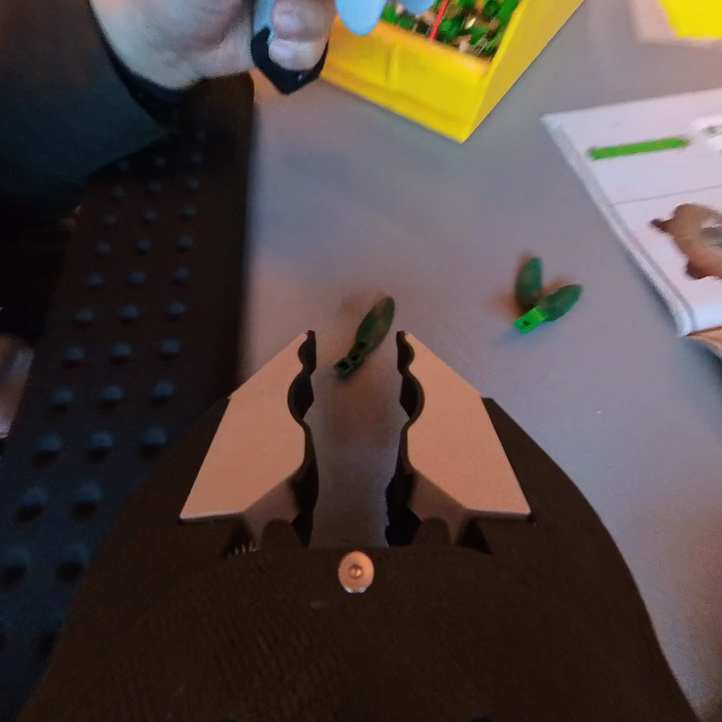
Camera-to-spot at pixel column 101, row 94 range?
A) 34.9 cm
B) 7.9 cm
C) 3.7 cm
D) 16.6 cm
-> D) 16.6 cm
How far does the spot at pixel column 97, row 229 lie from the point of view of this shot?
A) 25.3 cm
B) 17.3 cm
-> B) 17.3 cm
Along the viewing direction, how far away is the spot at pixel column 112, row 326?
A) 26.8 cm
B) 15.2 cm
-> B) 15.2 cm
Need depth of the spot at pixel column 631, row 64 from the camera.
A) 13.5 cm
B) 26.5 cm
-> B) 26.5 cm
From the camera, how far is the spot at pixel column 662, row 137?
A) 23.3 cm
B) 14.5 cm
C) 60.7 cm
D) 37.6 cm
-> A) 23.3 cm
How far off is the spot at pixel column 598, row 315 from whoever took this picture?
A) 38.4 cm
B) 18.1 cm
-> B) 18.1 cm
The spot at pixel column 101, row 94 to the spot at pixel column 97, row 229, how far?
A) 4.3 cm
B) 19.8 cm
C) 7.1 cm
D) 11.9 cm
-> C) 7.1 cm
